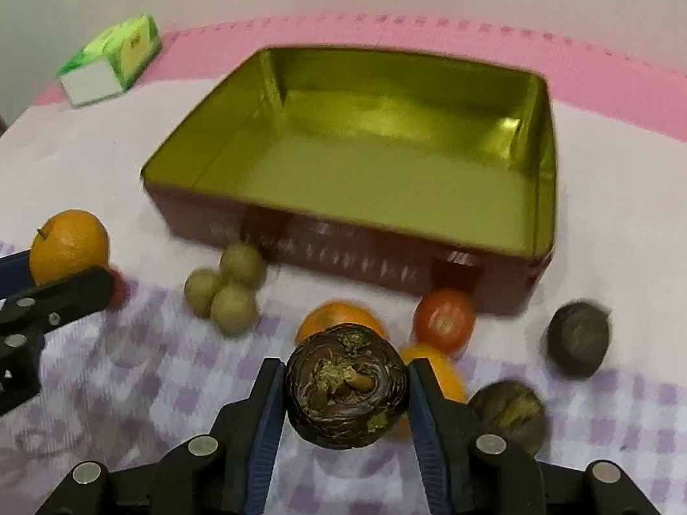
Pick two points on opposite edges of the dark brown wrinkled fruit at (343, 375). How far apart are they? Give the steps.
Actual size ≈ 3.6 cm
Edges: (339, 324), (350, 447)
Apparent size = sqrt((350 - 339)^2 + (447 - 324)^2) = 123 px
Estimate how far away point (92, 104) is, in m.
0.410
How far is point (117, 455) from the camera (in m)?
0.171
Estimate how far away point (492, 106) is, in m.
0.279
